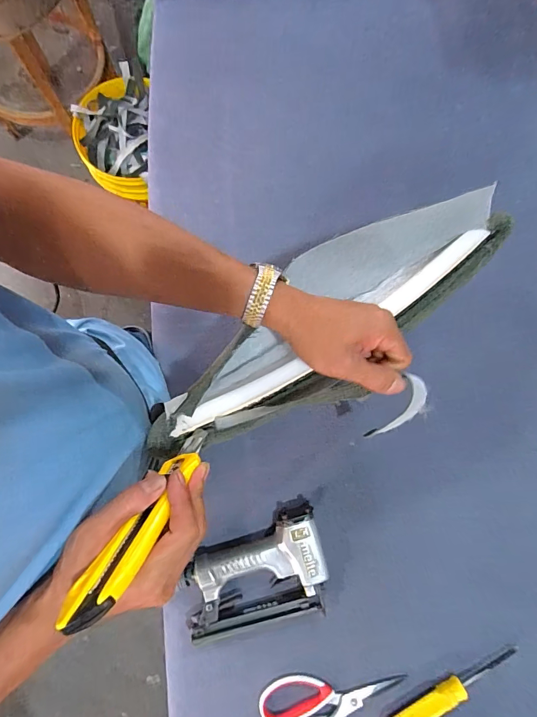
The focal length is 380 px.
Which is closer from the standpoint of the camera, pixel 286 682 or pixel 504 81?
pixel 286 682

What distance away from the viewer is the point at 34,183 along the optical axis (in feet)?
0.81

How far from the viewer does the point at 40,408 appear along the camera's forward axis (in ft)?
0.84

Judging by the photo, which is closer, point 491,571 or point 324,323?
point 324,323

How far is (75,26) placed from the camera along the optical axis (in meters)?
1.48

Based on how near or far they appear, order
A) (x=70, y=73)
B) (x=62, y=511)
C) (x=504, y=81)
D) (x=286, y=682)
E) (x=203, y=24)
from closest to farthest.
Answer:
(x=62, y=511), (x=286, y=682), (x=504, y=81), (x=203, y=24), (x=70, y=73)

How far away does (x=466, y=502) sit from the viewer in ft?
1.75

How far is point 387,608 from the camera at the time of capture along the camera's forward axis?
0.51 meters

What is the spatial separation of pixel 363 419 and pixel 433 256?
25.5cm

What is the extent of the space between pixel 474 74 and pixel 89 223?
0.69m

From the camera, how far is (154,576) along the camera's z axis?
25.7cm

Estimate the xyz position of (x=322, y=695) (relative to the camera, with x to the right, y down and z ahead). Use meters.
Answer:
(0.070, 0.437, 0.488)

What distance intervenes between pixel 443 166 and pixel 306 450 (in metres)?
0.49

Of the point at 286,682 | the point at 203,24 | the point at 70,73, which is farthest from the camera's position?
the point at 70,73

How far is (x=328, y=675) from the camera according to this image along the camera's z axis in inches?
19.44

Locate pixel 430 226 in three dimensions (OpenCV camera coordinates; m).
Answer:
(0.157, -0.128, 0.365)

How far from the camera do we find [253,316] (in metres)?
0.31

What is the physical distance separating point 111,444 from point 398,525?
0.41 meters

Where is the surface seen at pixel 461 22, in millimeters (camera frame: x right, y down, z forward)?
(324, -562, 631)

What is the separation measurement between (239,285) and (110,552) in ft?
0.70

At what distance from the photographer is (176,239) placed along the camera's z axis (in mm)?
288

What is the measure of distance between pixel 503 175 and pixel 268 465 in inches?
22.66
